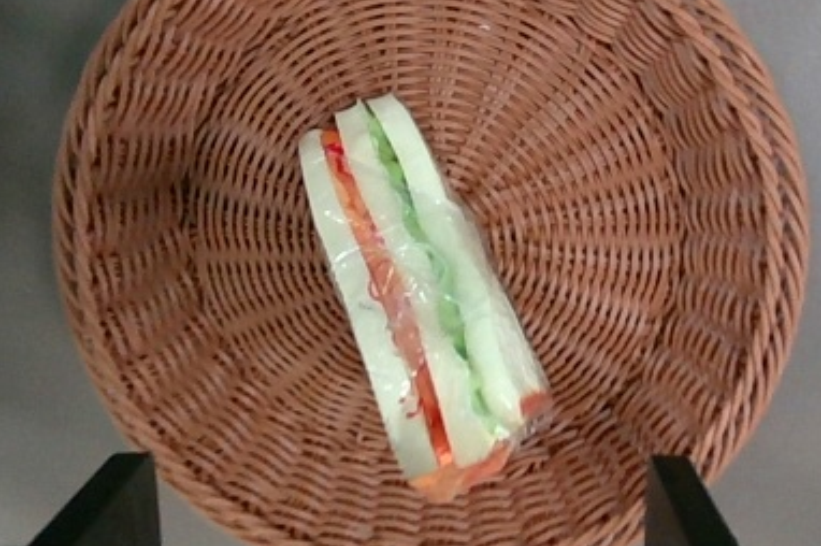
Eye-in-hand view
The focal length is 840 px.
1. Give me the fingertip distance to the basket located at 680,125.
The basket located at 680,125 is located 218 mm from the end effector's fingertips.
